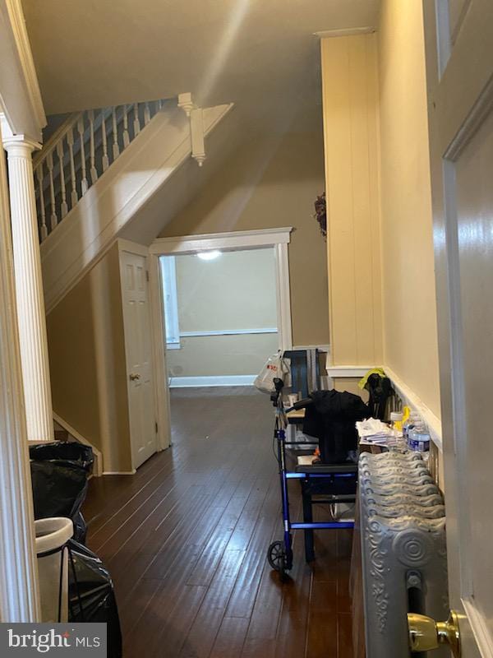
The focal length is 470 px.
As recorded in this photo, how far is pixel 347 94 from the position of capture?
3.06m

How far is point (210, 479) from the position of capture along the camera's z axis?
4164mm

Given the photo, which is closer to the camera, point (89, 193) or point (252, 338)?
point (89, 193)

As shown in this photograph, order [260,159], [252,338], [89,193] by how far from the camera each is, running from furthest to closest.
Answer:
[252,338] → [260,159] → [89,193]

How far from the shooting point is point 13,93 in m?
2.23

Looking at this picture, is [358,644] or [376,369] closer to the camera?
[358,644]

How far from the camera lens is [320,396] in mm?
2451

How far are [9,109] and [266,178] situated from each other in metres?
3.01

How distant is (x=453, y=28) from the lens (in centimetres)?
69

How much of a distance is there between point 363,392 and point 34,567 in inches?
87.0

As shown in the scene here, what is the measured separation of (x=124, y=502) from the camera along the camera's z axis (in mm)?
3732

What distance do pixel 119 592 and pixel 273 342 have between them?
713 centimetres

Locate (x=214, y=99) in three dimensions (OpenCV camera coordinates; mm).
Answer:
(-256, -1854, 3838)

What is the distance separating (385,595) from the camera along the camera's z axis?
1.26 m

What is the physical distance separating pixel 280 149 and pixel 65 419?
134 inches

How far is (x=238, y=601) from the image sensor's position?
2.37 meters

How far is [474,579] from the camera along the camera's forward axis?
701mm

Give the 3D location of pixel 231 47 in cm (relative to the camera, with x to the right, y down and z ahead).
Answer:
(-10, -181, 305)

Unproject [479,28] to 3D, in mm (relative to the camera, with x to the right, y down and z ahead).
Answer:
(276, -356, 562)

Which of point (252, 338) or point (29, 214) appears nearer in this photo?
point (29, 214)

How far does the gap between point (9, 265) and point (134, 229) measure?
316cm

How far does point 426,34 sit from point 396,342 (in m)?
1.84

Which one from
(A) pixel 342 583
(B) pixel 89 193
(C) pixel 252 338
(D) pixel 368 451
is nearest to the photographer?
(D) pixel 368 451
